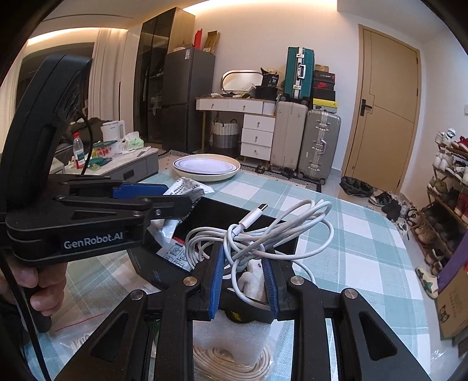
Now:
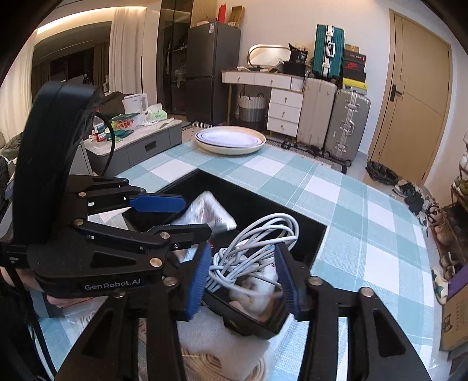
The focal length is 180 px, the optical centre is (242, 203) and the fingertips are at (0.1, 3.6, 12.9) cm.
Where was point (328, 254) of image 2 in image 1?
[308, 266]
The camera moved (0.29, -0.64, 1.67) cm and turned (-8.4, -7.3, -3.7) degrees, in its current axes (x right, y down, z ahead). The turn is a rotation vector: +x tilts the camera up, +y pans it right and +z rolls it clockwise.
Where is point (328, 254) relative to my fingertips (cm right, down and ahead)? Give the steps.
In image 1: (308, 266)
Lens distortion: too large to triangulate
Depth ≈ 22.7 cm
Right of the camera ≈ 12.1 cm
Down from the camera ≈ 7.2 cm
From the fingertips = (right, down, depth) - fingertips = (12.1, 7.2, 22.7) - (0.1, 3.6, 12.9) = (12.0, 3.6, 9.8) cm
Would closing now pinch that exact spot? no
